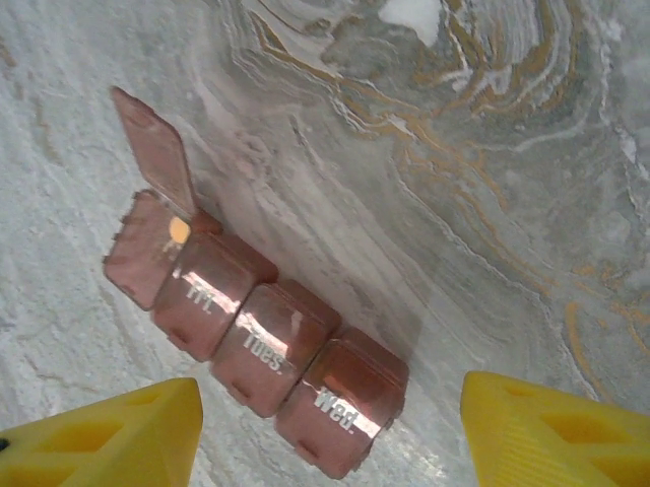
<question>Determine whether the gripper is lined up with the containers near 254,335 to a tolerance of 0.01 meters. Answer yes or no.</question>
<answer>no</answer>
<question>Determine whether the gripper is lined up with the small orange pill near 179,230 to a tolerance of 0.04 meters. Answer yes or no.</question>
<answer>no</answer>
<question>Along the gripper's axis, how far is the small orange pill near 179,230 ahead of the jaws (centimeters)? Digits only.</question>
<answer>5.6</answer>
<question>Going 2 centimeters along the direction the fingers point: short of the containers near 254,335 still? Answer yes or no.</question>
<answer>yes</answer>
